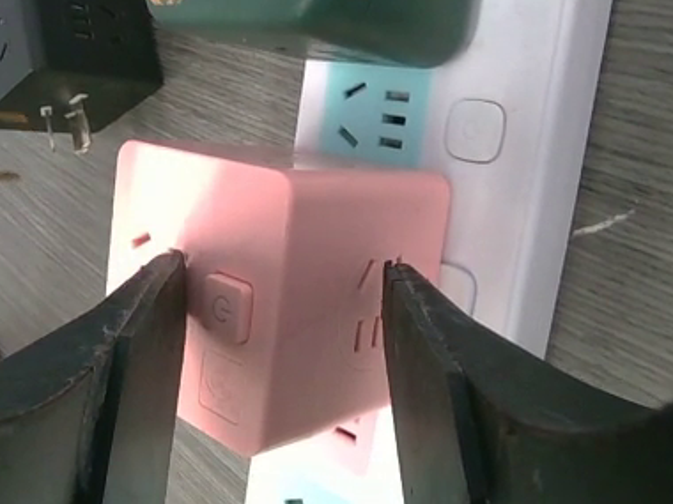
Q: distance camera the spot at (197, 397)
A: 5.7 inches
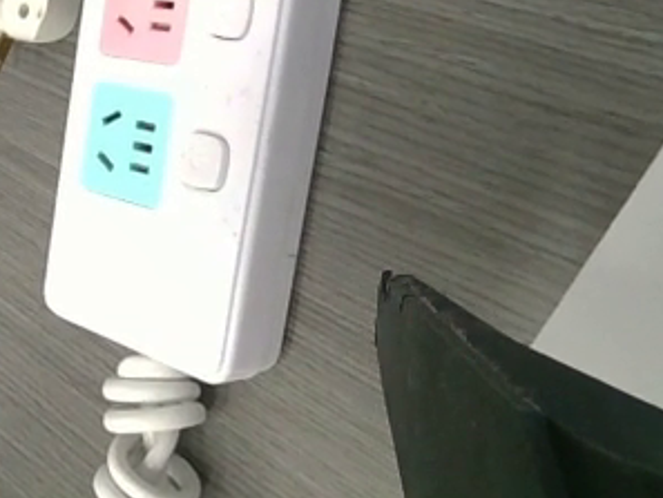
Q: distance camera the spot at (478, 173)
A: 9.1 inches
